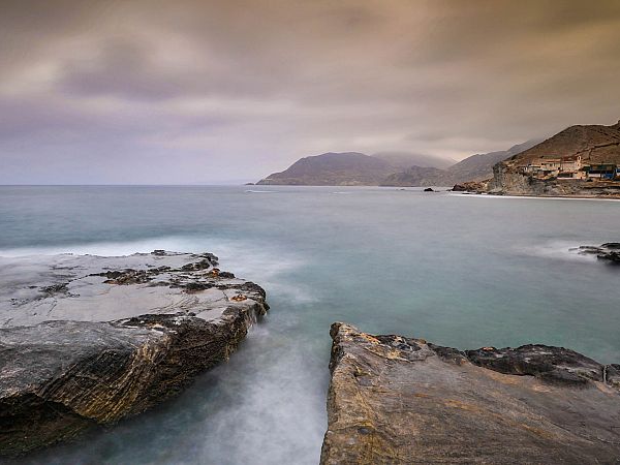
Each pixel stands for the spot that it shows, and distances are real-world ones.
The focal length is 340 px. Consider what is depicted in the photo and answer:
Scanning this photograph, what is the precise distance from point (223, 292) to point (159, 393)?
2885mm

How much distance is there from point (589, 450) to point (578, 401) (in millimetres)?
1023

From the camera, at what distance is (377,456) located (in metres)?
3.15

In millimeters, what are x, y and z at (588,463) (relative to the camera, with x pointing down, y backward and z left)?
(2032, -3137, -2433)

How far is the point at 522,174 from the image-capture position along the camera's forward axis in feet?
252

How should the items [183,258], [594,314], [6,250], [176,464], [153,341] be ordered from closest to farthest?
[176,464] → [153,341] → [594,314] → [183,258] → [6,250]

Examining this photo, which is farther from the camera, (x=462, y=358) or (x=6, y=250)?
(x=6, y=250)

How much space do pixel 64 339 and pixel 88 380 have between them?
0.80 m

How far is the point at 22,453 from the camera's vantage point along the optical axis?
4003 mm

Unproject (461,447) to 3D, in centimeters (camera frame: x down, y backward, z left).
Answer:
(201, -328, -140)

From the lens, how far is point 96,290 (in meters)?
7.51

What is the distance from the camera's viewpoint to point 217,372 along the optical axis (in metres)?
5.94

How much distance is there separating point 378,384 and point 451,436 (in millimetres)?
1088

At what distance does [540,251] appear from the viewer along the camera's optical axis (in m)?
16.7

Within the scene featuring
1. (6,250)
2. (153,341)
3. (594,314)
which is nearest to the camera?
(153,341)

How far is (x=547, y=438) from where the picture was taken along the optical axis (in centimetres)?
345

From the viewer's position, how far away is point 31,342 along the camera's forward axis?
4363mm

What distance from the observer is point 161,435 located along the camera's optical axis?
4.55 metres

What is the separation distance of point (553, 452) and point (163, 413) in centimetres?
471

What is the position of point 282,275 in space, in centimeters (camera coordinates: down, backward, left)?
(155, -1228, 102)

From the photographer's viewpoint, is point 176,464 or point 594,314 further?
point 594,314

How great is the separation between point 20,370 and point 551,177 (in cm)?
8729
